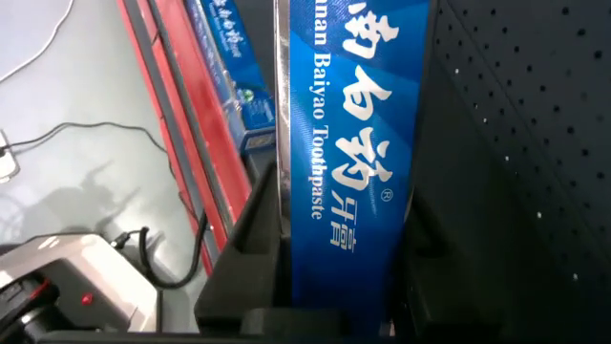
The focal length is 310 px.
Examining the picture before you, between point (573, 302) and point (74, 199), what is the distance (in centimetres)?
132.9

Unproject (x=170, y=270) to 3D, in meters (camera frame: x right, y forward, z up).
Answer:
(-0.446, 1.058, -0.336)

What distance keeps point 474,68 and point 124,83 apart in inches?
47.60

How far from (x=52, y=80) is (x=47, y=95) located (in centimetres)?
6.0

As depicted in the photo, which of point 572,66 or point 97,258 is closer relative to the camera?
point 572,66

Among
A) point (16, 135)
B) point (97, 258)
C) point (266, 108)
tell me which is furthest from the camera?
point (16, 135)

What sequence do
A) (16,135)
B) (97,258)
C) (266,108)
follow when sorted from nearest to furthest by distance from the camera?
(266,108) → (97,258) → (16,135)

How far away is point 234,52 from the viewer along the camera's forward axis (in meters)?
0.284

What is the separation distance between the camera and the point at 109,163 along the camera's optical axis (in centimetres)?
113.9

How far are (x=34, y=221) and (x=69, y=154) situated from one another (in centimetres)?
25.0

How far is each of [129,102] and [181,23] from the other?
38.46 inches

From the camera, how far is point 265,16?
36.8cm

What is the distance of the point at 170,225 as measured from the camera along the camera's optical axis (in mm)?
1100

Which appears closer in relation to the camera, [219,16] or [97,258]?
[219,16]

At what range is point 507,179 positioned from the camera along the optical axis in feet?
1.171

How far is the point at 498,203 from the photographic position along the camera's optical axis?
13.55 inches

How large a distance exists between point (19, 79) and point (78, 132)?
29.5 cm

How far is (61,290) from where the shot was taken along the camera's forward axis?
0.822m

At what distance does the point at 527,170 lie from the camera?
0.335 meters

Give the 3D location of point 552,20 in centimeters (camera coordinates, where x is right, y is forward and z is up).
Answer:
(22.9, 28.6, 13.8)

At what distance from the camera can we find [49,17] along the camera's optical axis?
1.224 metres

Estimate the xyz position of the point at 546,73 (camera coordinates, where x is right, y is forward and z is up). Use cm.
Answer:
(23.3, 29.8, 9.3)

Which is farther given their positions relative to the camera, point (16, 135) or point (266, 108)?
point (16, 135)
